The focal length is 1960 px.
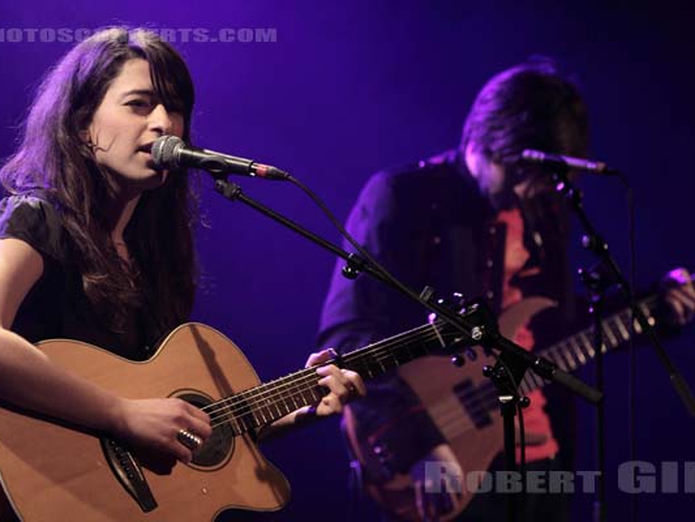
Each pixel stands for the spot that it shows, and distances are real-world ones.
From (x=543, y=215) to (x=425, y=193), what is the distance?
0.61 metres

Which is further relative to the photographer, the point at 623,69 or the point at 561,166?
the point at 623,69

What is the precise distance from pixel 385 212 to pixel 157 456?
3.57 meters

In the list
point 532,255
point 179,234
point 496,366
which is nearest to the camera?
point 496,366

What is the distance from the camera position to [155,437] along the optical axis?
16.8ft

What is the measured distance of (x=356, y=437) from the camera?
27.3 ft

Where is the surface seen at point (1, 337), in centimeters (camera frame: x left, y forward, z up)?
(86, 486, -19)

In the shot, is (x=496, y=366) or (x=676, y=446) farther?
(x=676, y=446)

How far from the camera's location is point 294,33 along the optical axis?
9.41 m

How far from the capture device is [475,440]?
853 centimetres

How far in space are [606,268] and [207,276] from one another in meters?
2.74

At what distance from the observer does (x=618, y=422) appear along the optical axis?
33.1 feet

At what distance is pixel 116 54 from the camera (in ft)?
19.3

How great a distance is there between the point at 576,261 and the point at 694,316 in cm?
68

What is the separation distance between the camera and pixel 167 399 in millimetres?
5285

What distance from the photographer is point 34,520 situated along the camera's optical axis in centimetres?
470

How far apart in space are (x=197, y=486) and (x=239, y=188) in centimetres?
92

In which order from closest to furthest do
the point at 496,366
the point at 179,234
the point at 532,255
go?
the point at 496,366 → the point at 179,234 → the point at 532,255

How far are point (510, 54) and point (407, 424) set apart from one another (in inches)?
99.1

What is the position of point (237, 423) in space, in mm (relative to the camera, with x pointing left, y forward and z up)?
(318, 5685, -472)

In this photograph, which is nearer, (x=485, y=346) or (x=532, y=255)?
(x=485, y=346)

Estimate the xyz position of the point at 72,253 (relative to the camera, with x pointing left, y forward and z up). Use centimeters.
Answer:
(77, 545, 2)

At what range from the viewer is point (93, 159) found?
582cm
